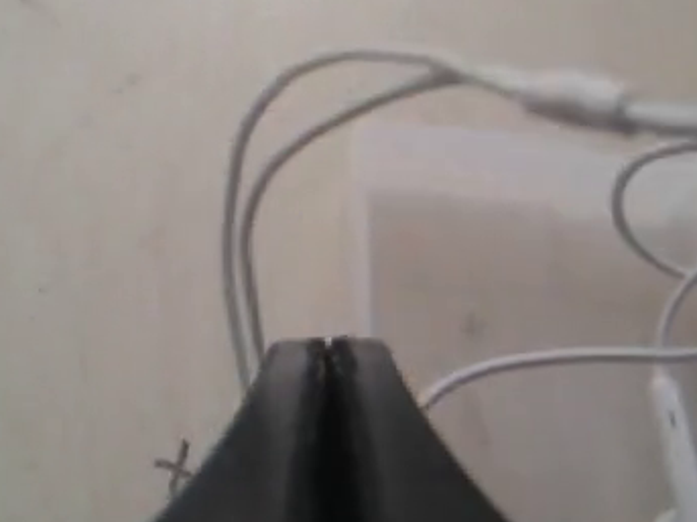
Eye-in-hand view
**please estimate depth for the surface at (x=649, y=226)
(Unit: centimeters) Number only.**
20.1

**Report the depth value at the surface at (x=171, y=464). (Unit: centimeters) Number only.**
17.2

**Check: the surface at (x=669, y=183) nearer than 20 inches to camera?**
Yes.

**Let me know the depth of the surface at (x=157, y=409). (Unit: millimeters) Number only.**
175

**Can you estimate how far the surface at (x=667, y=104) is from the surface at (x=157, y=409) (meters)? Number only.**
0.117

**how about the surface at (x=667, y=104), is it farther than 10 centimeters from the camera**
Yes.

